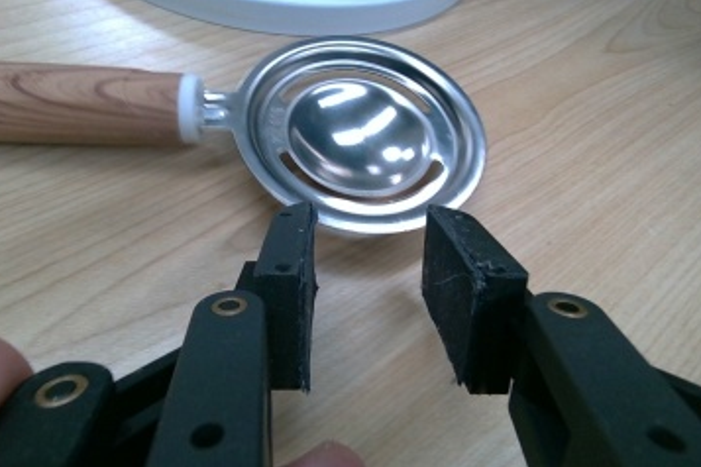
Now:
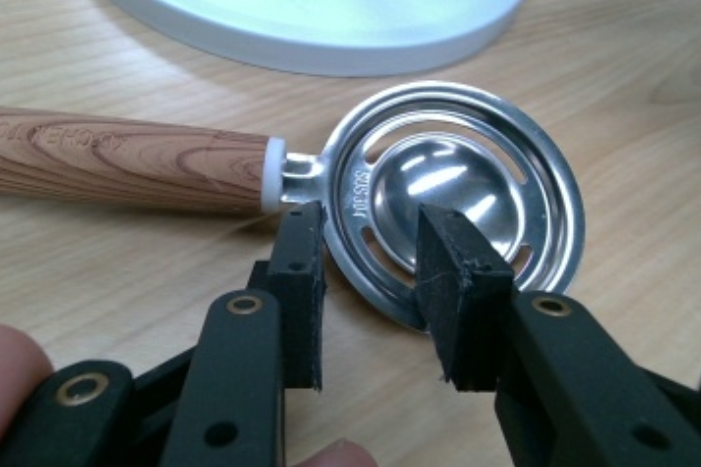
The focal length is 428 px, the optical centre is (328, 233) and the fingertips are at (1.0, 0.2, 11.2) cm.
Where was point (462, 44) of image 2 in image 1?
[430, 2]
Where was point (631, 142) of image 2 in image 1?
[589, 86]
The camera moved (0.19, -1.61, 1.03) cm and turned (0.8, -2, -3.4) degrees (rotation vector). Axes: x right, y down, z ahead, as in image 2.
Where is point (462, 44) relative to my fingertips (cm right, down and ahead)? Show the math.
Same point in image 1: (430, 2)
Lens distortion: small
Without the rotation = (430, 2) rotated by (-0.8, 2, 3.4) degrees = (459, 14)
Shift in y = 14 - 44 = -30 px
Pixels from centre = 14 - 233 = -219 px
Depth = (focal length × move down - pixels from centre × move ahead) / shift = (428 × (-1.61) - (-219) × 1.03) / (-30) = (-689.08 - (-225.57)) / (-30) = -463.51 / (-30) = 15.5 cm
Right of the camera = (x - centre x) × depth / focal length = (462 - 328) × 15.5 / 428 = 4.9 cm
Down from the camera = (y - centre y) × depth / focal length = (44 - 233) × 15.5 / 428 = -6.8 cm
Offset = (right, down, depth) - fingertips = (4.9, -6.8, 15.5) - (1.0, 0.2, 11.2) = (3.9, -7.0, 4.3) cm
Between the fingers? no
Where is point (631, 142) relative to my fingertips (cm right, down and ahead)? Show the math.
Same point in image 1: (589, 86)
Lens distortion: small
Without the rotation = (589, 86) rotated by (-0.8, 2, 3.4) degrees = (617, 106)
Shift in y = 106 - 142 = -36 px
Pixels from centre = 106 - 233 = -127 px
Depth = (focal length × move down - pixels from centre × move ahead) / shift = (428 × (-1.61) - (-127) × 1.03) / (-36) = (-689.08 - (-130.81)) / (-36) = -558.27 / (-36) = 15.5 cm
Right of the camera ≈ 11.1 cm
Down from the camera ≈ -3.4 cm
Offset = (right, down, depth) - fingertips = (11.1, -3.4, 15.5) - (1.0, 0.2, 11.2) = (10.1, -3.6, 4.3) cm
Between the fingers? no
